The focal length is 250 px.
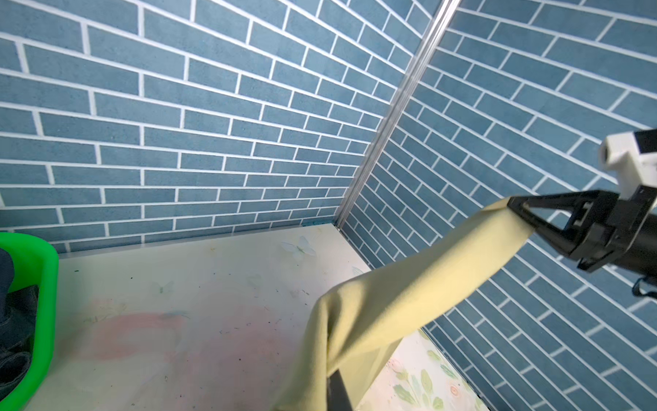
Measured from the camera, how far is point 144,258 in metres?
0.491

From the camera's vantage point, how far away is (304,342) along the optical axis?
0.320ft

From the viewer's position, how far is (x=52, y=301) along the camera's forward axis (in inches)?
11.96

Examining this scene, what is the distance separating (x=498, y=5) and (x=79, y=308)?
3.307 ft

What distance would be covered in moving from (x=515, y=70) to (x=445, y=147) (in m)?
0.203

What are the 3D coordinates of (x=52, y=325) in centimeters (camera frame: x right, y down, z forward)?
(-34.3, 13.9, 28.8)

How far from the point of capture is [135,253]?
0.489m

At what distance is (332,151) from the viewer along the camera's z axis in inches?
30.37

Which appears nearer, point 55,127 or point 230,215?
point 55,127

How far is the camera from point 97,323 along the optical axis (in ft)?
1.236

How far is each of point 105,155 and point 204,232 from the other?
28.0cm

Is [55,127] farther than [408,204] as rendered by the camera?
No

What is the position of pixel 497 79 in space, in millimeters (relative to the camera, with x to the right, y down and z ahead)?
(396, -275, 606)

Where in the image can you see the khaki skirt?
(413, 292)

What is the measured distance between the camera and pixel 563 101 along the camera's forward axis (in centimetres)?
52.9

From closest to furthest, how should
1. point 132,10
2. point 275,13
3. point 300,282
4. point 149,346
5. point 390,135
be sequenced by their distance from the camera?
point 132,10 → point 149,346 → point 275,13 → point 300,282 → point 390,135

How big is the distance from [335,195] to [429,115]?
388 millimetres

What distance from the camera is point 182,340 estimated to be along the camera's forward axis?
1.344 feet
